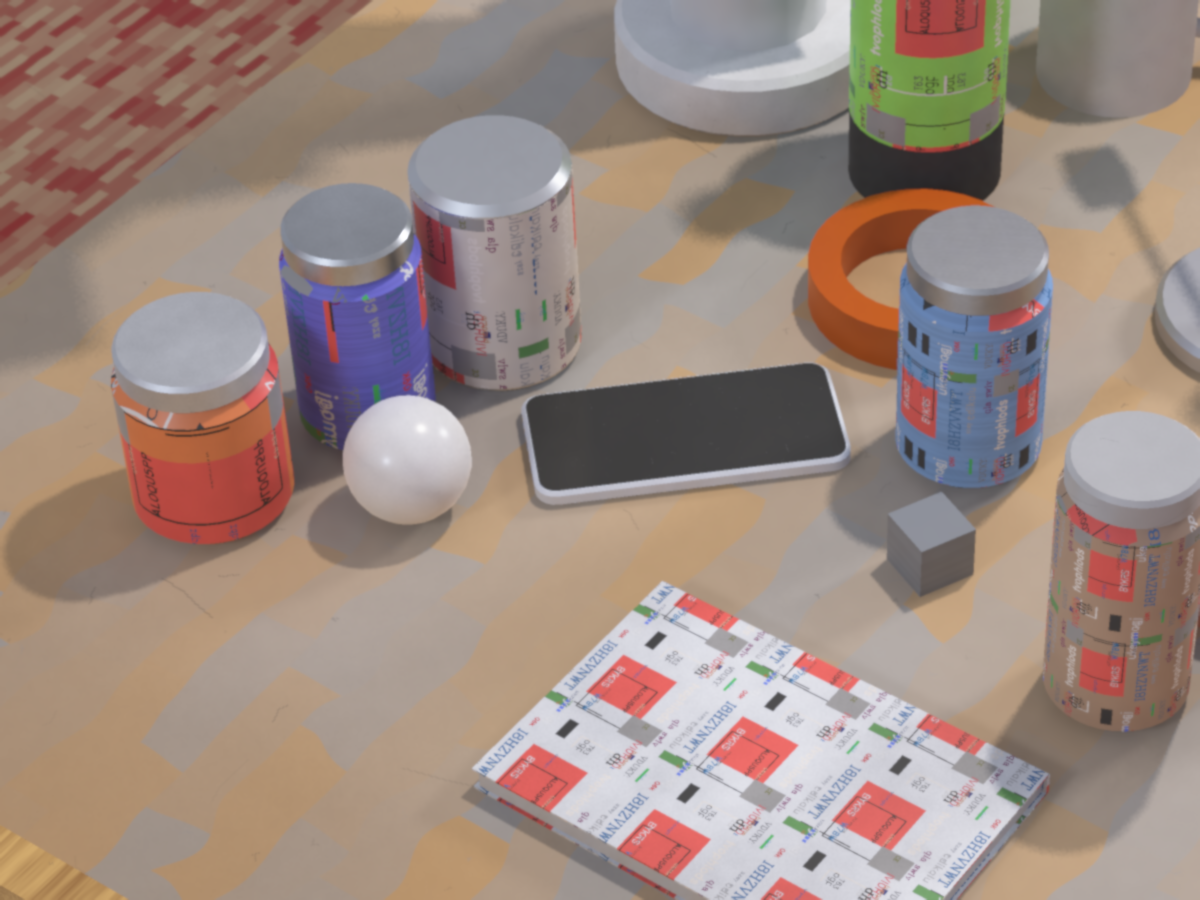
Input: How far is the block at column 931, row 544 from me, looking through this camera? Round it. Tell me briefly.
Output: 1.4 m from the camera.
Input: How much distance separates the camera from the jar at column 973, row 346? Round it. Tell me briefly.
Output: Approximately 1.4 m.
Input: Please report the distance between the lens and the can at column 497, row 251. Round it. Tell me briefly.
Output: That's 1.5 m.
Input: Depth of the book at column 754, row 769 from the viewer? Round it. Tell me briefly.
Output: Estimated at 1.3 m.
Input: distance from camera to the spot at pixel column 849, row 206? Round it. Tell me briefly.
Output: Looks like 1.6 m.
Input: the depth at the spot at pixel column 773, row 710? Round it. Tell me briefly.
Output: It's roughly 1.3 m from the lens.
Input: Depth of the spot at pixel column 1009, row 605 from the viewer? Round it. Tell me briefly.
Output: It's about 1.4 m away.
